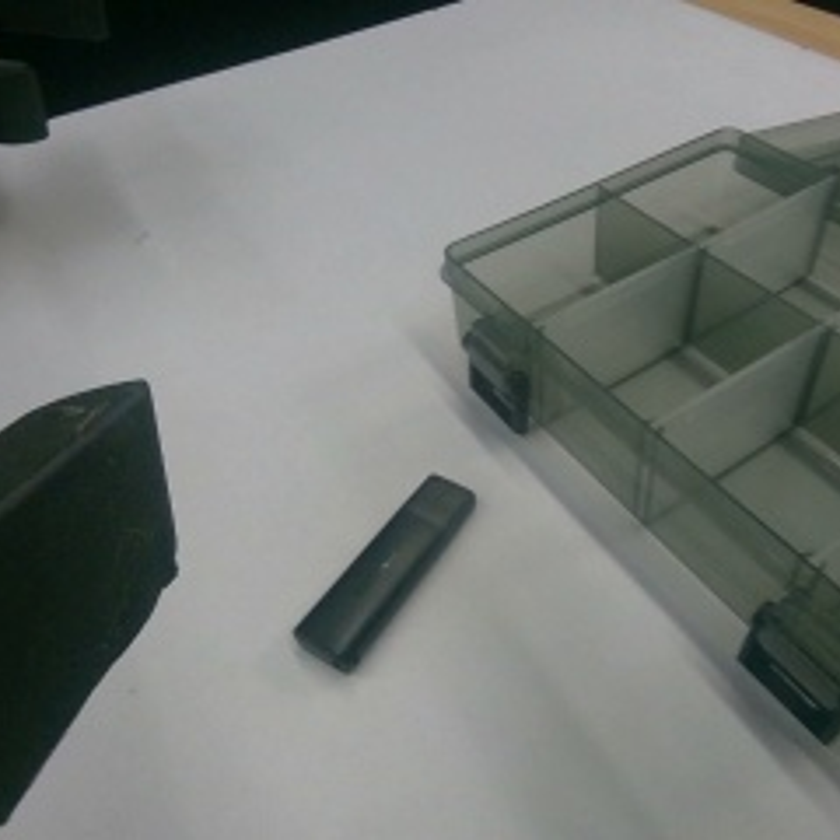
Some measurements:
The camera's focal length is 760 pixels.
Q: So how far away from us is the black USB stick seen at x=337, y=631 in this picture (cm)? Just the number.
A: 18.9
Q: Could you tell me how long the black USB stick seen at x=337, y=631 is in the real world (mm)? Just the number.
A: 61
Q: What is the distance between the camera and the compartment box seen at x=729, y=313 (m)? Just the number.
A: 0.237
